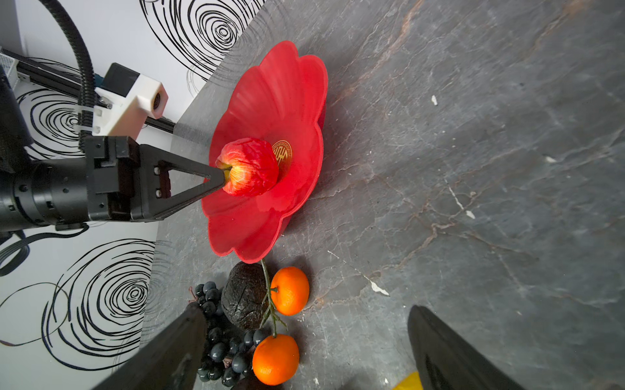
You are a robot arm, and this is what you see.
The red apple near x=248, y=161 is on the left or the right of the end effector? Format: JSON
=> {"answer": "left"}
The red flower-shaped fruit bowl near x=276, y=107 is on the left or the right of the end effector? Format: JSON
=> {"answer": "left"}
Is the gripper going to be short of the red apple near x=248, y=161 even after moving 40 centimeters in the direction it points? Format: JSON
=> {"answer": false}
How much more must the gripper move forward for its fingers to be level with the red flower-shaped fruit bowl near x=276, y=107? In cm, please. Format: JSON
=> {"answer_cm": 27.7}
